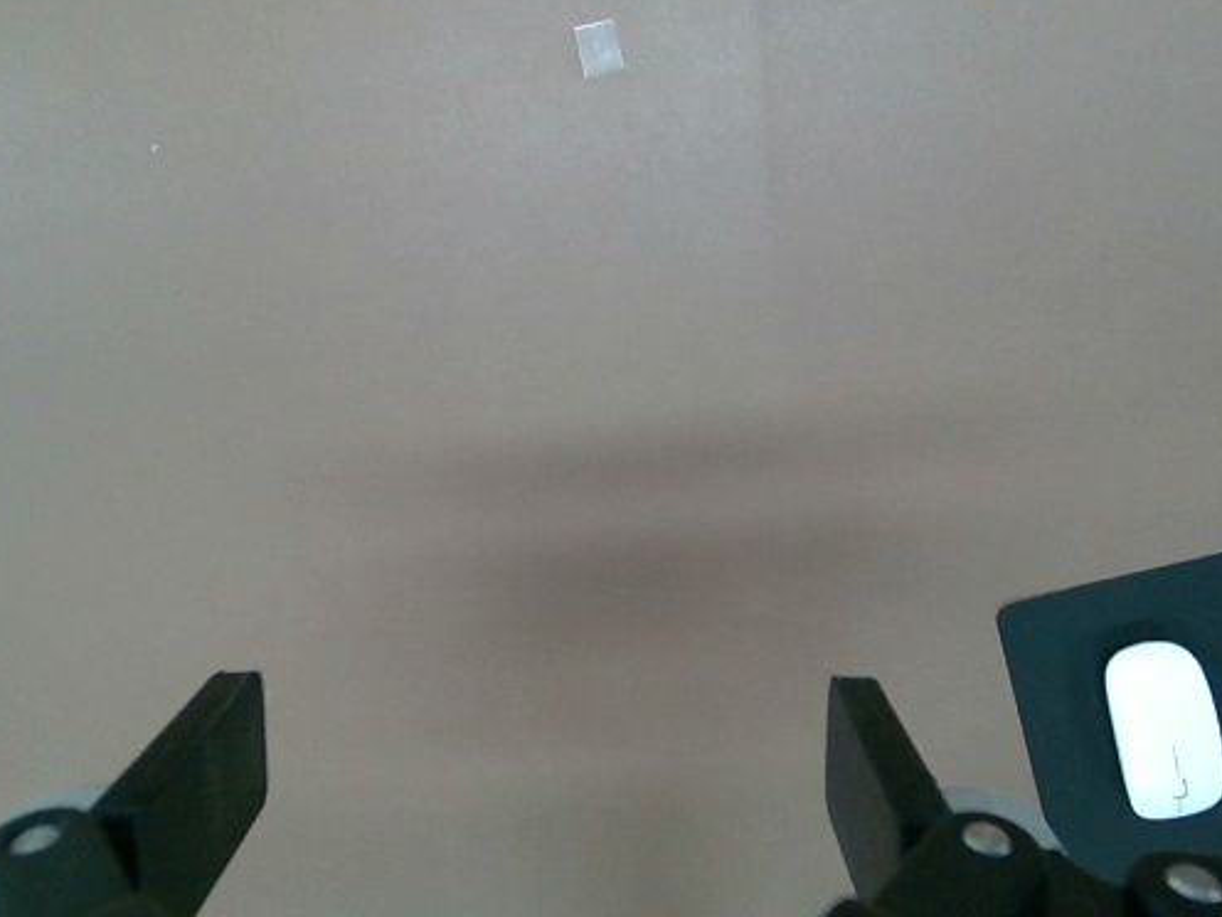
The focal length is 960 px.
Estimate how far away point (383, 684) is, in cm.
61.1
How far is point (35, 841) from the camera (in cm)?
10.2
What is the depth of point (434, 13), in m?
0.561
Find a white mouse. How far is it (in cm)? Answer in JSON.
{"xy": [1166, 728], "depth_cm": 56.0}
